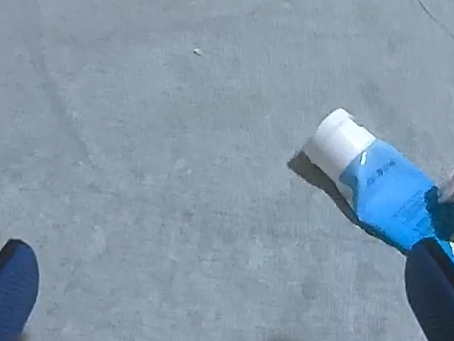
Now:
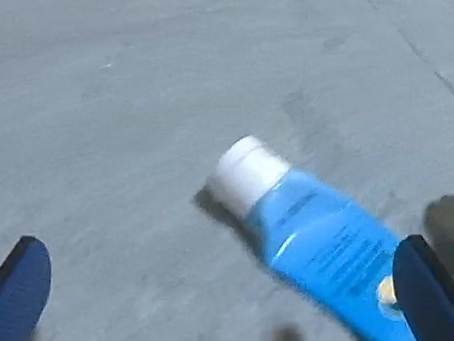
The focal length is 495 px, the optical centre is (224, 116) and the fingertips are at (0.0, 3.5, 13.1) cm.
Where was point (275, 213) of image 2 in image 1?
[363, 177]
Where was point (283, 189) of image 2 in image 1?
[370, 155]
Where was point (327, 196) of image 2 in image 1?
[405, 166]
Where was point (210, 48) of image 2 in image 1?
[286, 42]
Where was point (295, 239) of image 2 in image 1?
[380, 200]
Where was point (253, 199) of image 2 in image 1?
[343, 164]
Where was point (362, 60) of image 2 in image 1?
[419, 60]
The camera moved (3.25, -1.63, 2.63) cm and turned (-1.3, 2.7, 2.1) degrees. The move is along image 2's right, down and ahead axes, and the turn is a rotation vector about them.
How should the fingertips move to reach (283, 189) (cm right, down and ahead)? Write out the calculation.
Same point in image 1: (370, 155)
Lens distortion: too large to triangulate
Depth by eye ≈ 18.4 cm
Right of the camera = (x − centre x) × depth / focal length = (283 − 224) × 18.4 / 495 = 2.2 cm
Down from the camera = (y − centre y) × depth / focal length = (189 − 116) × 18.4 / 495 = 2.7 cm
From the fingertips = (right, down, depth) − fingertips = (2.2, 2.7, 18.4) − (0.0, 3.5, 13.1) = (2.2, -0.8, 5.3) cm
Between the fingers? no
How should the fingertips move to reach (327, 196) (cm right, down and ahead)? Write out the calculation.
Same point in image 1: (405, 166)
Lens distortion: too large to triangulate
Depth by eye ≈ 19.2 cm
Right of the camera = (x − centre x) × depth / focal length = (327 − 224) × 19.2 / 495 = 4.0 cm
Down from the camera = (y − centre y) × depth / focal length = (196 − 116) × 19.2 / 495 = 3.1 cm
From the fingertips = (right, down, depth) − fingertips = (4.0, 3.1, 19.2) − (0.0, 3.5, 13.1) = (4.0, -0.4, 6.1) cm
Between the fingers? no
